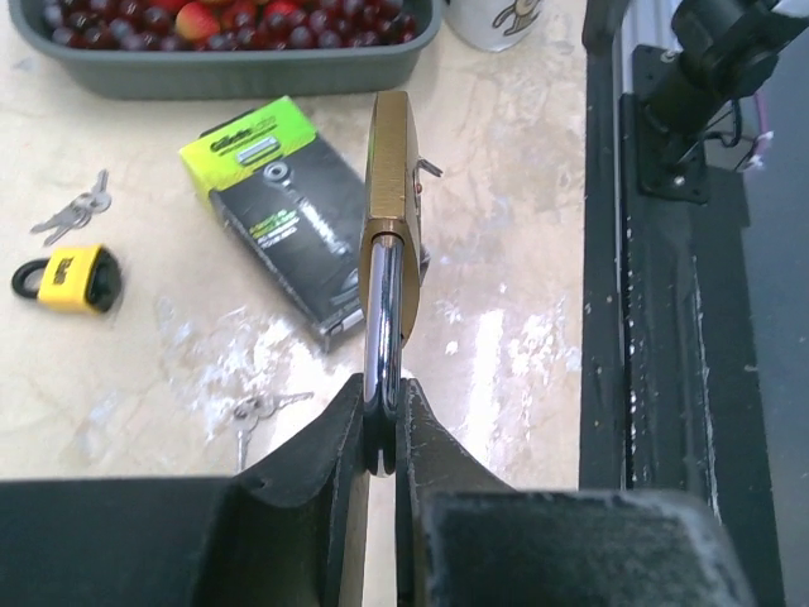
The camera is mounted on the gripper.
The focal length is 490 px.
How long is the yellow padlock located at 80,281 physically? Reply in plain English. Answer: around 7.3 cm
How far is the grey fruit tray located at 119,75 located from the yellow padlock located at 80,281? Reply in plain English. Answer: My estimate is 17.9 cm.
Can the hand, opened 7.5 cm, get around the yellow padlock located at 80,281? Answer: Yep.
